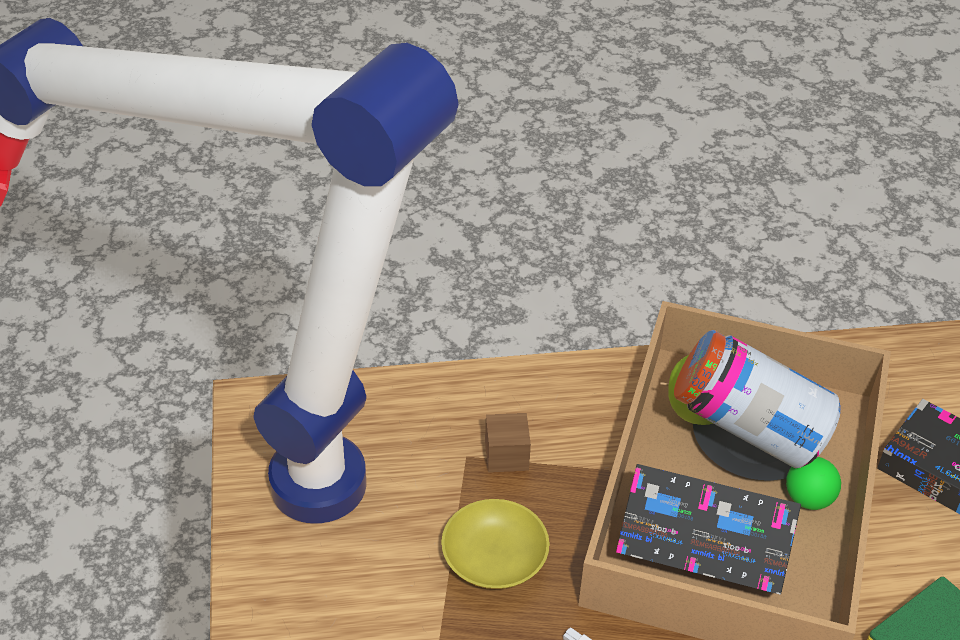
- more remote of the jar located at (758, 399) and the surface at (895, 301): the surface at (895, 301)
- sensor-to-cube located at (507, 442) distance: 147 cm
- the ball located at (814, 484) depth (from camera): 143 cm
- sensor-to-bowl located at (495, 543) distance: 142 cm
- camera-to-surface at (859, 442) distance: 153 cm
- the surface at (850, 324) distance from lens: 292 cm
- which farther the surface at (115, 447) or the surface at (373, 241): the surface at (115, 447)
